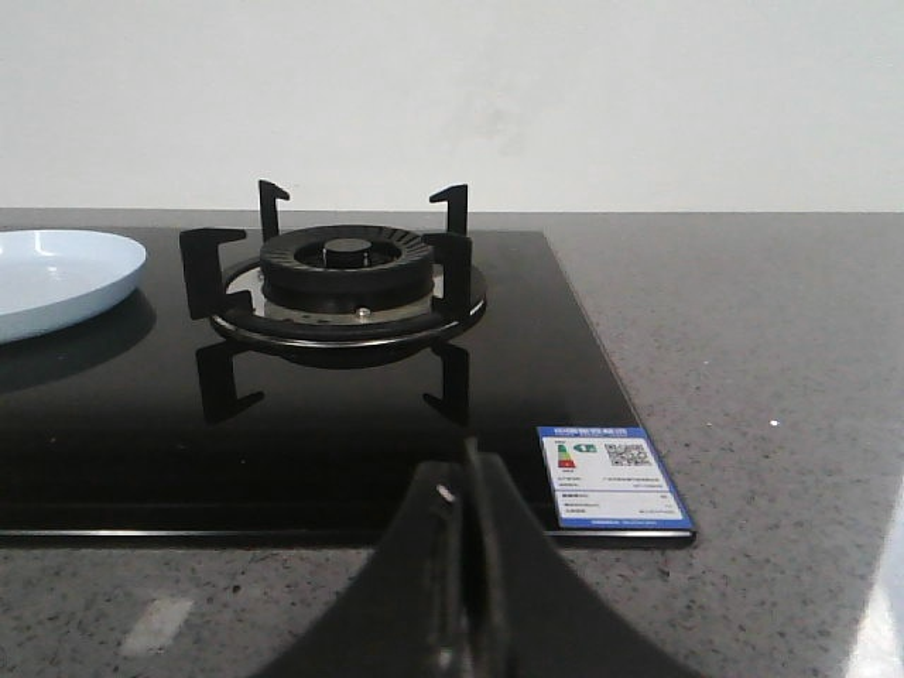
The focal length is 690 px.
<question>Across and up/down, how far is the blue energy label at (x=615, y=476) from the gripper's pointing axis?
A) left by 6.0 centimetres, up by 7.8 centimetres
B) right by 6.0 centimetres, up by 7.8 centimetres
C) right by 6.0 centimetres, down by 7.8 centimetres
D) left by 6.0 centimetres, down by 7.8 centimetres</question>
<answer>C</answer>
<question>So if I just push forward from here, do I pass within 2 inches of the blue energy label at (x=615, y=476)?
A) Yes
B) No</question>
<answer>B</answer>
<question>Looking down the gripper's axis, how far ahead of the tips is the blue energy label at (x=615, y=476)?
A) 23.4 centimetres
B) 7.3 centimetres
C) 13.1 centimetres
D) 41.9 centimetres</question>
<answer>C</answer>
